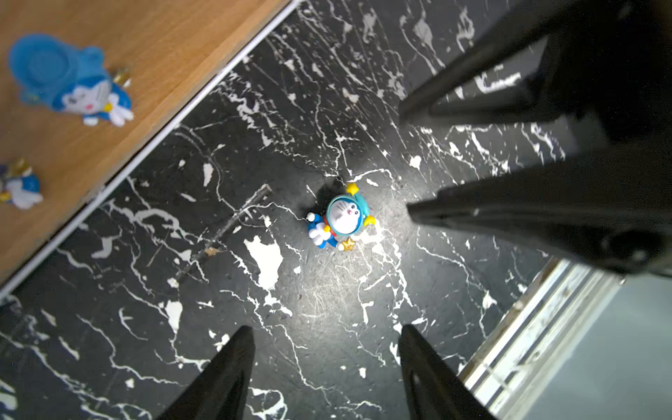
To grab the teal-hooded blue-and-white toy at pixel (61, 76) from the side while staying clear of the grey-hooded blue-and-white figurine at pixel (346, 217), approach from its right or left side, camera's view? left
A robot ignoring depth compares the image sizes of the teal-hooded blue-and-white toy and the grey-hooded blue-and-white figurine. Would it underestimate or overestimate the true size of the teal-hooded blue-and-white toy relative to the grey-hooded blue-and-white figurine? overestimate
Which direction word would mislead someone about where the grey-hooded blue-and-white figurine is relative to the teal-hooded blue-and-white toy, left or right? left
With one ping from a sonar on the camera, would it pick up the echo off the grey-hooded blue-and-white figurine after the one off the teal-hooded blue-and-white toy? yes
